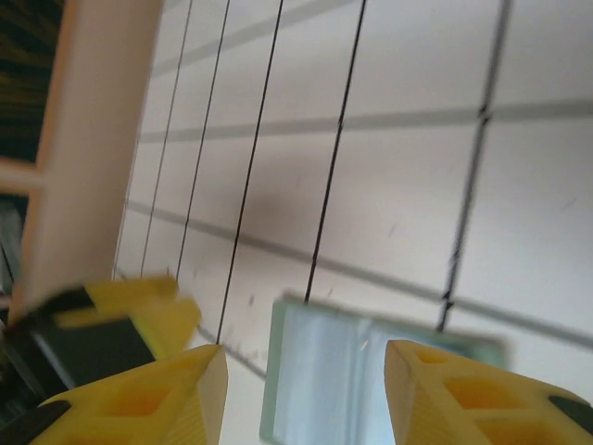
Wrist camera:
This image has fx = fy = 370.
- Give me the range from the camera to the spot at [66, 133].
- about 547 mm
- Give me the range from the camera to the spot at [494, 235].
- about 182 mm
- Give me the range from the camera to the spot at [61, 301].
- about 245 mm
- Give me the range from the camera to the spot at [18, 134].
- about 514 mm
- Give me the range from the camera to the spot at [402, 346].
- about 84 mm
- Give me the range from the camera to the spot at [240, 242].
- about 333 mm
